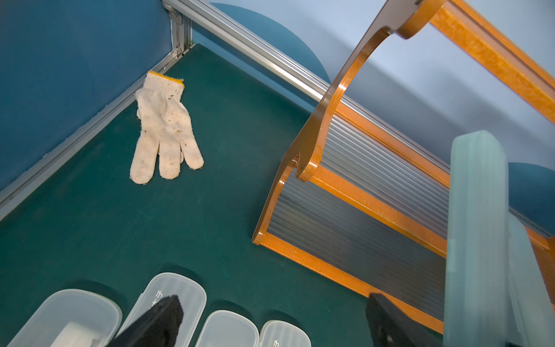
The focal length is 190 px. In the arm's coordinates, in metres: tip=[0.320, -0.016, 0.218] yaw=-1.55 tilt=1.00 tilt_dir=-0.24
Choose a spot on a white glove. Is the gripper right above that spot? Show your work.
White glove: pixel (166, 138)
Going straight down, the gripper lands at: (218, 297)
Gap right in the picture ≈ -0.113 m
Gap up in the picture ≈ 0.215 m
Picture right, in the arm's axes = (cos(yaw), sin(yaw)) = (cos(-1.55), sin(-1.55)) = (0.021, -1.000)
Picture up, in the arm's axes = (-sin(yaw), cos(yaw)) = (1.000, 0.021)
Move = gap right * picture right + gap up * picture up = -0.113 * (0.021, -1.000) + 0.215 * (1.000, 0.021) = (0.213, 0.118) m
Goal = tip + move = (0.320, -0.016) + (0.213, 0.118) = (0.533, 0.102) m
Length of the move = sqrt(0.213^2 + 0.118^2) = 0.244 m
Lined up (within 0.02 m)? 0.244 >= 0.02, so no
